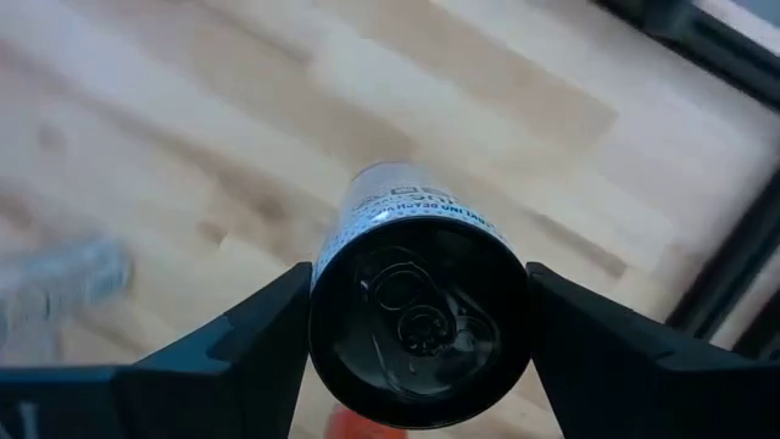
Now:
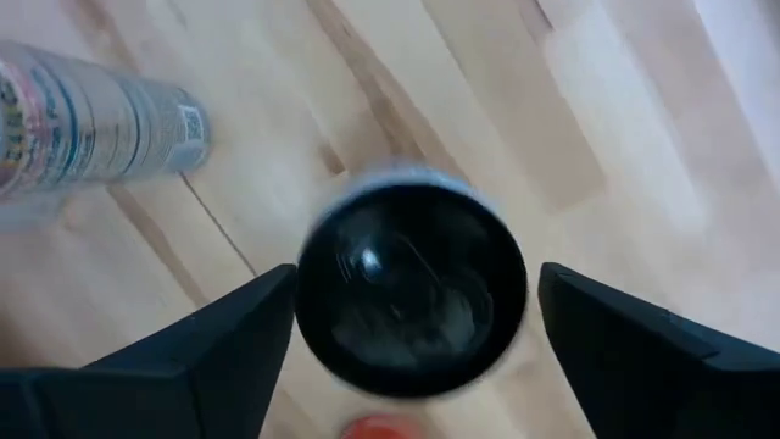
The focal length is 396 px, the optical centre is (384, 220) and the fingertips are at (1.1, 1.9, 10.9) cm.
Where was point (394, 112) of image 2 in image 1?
[236, 177]
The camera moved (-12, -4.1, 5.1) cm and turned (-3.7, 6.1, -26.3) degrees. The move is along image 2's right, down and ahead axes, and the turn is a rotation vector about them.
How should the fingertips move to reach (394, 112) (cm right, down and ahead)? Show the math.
Match in image 1: (236, 177)
Lens distortion: small
Corrected for the turn = (236, 177) rotated by (3.7, -6.1, 26.3) degrees = (228, 74)
Parallax in x = 228 - 394 = -166 px
Pixels from centre = 228 - 384 = -156 px
Depth = (focal length * move right - pixels from centre * move ahead) / parallax = (396 * (-12) - (-156) * 5.1) / (-166) = (-4752 - (-795.6)) / (-166) = -3956.4 / (-166) = 23.8 cm
Right of the camera = (x - centre x) * depth / focal length = (394 - 384) * 23.8 / 396 = 0.6 cm
Down from the camera = (y - centre y) * depth / focal length = (112 - 220) * 23.8 / 396 = -6.5 cm
Offset = (right, down, depth) - fingertips = (0.6, -6.5, 23.8) - (1.1, 1.9, 10.9) = (-0.5, -8.4, 12.9) cm
If I closed now, would that point be between the fingertips? no
